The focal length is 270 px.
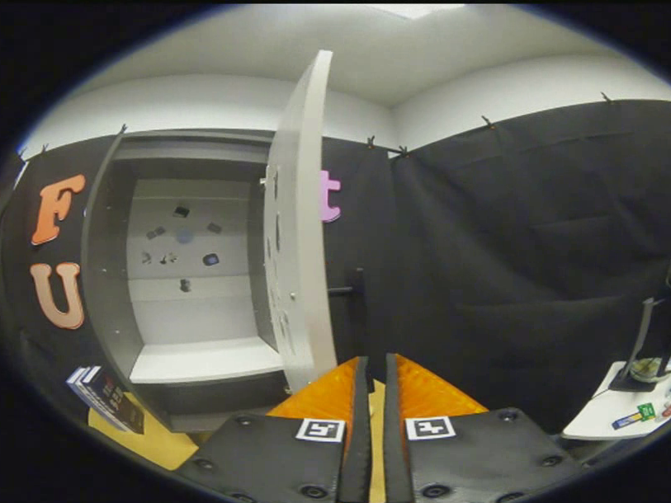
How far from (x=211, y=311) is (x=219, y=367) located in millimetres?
242

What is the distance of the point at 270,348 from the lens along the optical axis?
28.00 inches

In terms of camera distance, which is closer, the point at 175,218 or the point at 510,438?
the point at 510,438

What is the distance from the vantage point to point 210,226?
2.589 feet

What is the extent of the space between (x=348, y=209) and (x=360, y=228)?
121mm

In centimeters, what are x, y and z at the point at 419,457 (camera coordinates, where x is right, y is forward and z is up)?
(1.9, 4.7, -6.1)

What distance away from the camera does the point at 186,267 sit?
73.2cm

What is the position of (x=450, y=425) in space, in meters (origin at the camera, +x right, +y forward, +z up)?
(0.032, 0.059, -0.060)

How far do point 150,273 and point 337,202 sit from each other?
85.8 cm

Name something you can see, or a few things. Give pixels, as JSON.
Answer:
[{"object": "white door", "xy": [299, 232]}, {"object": "white side table", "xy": [605, 418]}, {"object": "monitor stand", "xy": [640, 337]}, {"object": "yellow tabletop", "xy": [152, 445]}, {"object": "dark handle", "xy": [347, 289]}, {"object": "grey cabinet", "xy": [115, 273]}]

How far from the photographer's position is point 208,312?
2.447 feet

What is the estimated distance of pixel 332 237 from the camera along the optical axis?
3.890 feet

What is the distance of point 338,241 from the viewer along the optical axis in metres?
1.199

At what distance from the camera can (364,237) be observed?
1282 millimetres

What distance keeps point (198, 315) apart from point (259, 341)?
21.2 centimetres

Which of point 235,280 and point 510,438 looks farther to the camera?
point 235,280

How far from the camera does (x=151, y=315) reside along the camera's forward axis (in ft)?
2.113
